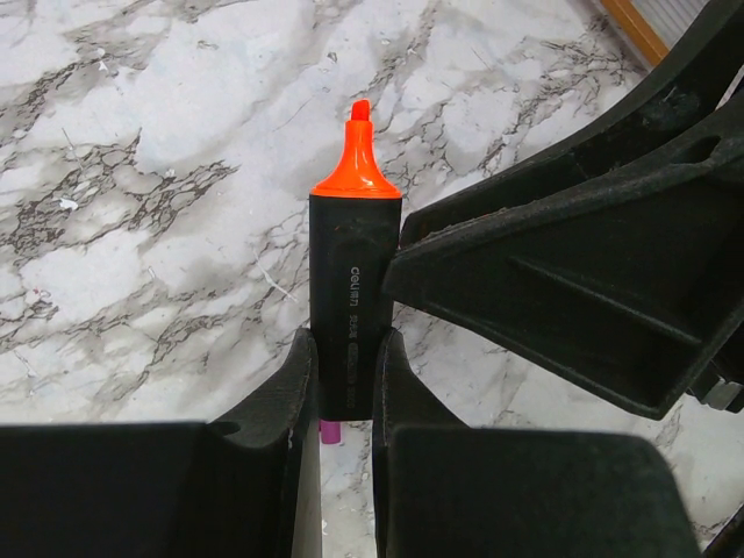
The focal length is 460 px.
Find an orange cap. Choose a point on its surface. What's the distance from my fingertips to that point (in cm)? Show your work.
Where the fingertips would meet: at (355, 342), depth ≈ 14.9 cm
Orange cap: at (357, 177), depth ≈ 12.9 cm
Ahead = object depth - fingertip depth = 12.9 - 14.9 = -2.0 cm
Right of the fingertips ≈ 0.2 cm
Down from the fingertips ≈ -4.9 cm
Distance = √(ahead² + right² + down²) = √((-2.0)² + 0.2² + (-4.9)²) = 5.3 cm
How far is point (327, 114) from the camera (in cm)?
29.6
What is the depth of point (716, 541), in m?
0.30
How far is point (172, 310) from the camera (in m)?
0.25
